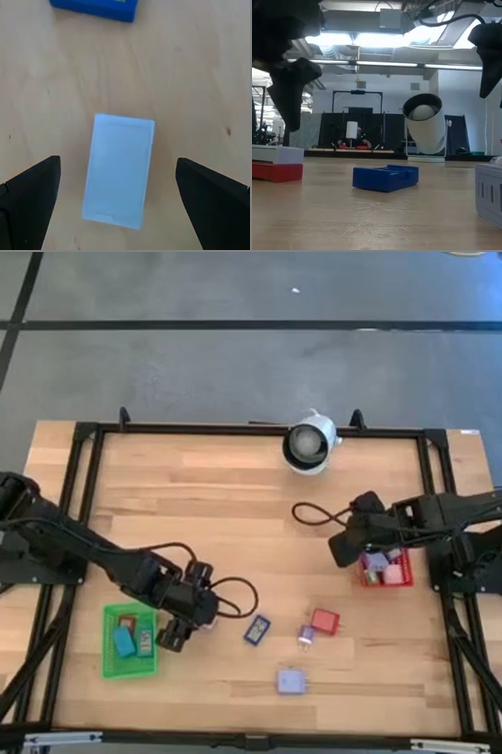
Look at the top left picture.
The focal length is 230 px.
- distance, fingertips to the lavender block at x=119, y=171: 21mm
